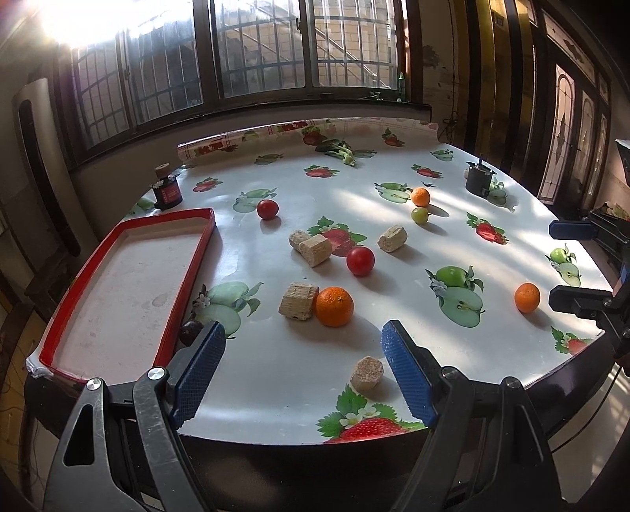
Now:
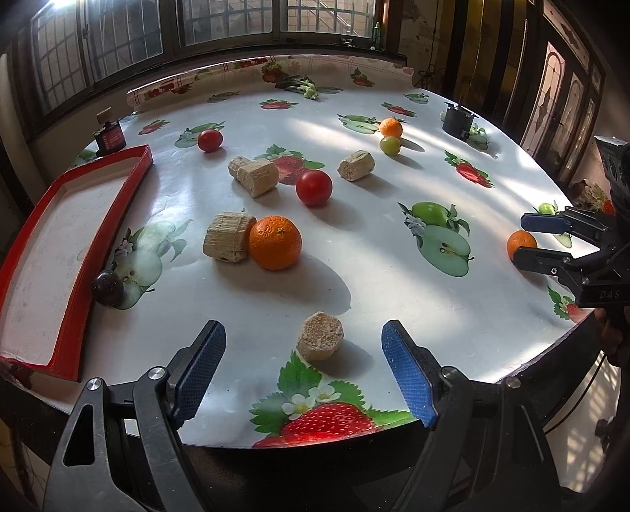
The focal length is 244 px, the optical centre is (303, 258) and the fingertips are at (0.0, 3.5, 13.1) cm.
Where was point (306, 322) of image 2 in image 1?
[358, 363]
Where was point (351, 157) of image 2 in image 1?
[389, 232]
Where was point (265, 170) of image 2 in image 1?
[322, 246]
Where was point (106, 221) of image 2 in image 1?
[186, 278]
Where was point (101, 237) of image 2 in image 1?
[183, 291]
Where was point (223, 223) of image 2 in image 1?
[296, 291]
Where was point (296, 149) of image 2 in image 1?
[342, 221]
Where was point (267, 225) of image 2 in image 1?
[330, 294]
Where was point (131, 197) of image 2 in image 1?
[202, 256]
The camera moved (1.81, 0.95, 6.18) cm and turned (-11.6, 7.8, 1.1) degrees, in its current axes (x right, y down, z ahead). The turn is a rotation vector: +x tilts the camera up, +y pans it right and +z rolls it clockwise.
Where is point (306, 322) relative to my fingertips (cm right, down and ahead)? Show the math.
Same point in image 1: (358, 363)
Lens distortion: too large to triangulate
Estimated depth ≈ 12.7 cm
Right of the camera = (x − centre x) × depth ÷ focal length = (306 − 303) × 12.7 ÷ 244 = 0.2 cm
Down from the camera = (y − centre y) × depth ÷ focal length = (322 − 258) × 12.7 ÷ 244 = 3.3 cm
Offset = (right, down, depth) − fingertips = (0.2, 3.3, 12.7) − (0.0, 3.5, 13.1) = (0.2, -0.2, -0.4) cm
Between the fingers? yes
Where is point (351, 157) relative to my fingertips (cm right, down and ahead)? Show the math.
Same point in image 1: (389, 232)
Lens distortion: too large to triangulate
Estimated depth ≈ 22.9 cm
Right of the camera ≈ 5.0 cm
Down from the camera ≈ -10.3 cm
Offset = (right, down, depth) − fingertips = (5.0, -10.3, 22.9) − (0.0, 3.5, 13.1) = (5.0, -13.8, 9.8) cm
Between the fingers? no
